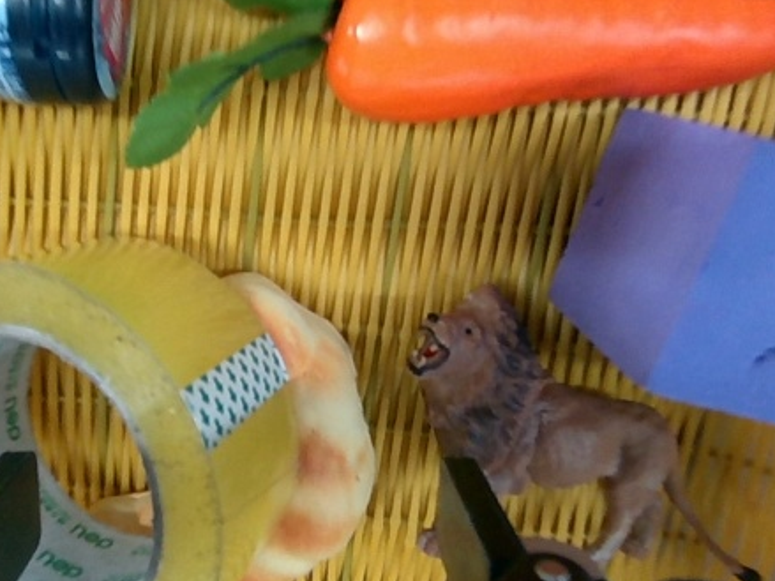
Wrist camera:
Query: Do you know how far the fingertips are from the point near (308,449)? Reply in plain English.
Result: Straight-line range from the fingertips to the point near (308,449): 35 mm.
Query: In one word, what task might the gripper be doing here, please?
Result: Grasping
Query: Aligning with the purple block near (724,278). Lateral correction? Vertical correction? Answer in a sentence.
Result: Lining up the fingers on the purple block near (724,278) means moving them 108 mm right and 48 mm up.
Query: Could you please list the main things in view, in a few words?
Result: Toy lion, tape roll, carrot, purple block, pale brown-marked item, dark cylindrical item
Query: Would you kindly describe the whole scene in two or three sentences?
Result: Several objects are spread over a yellow woven surface, seen from above. A toy lion with its mouth open stands out near a purple block, with a shiny orange carrot above and a roll of clear yellowish tape on the left resting against a pale, brown-marked item. Dark gripper tips reach in from the bottom of the view.
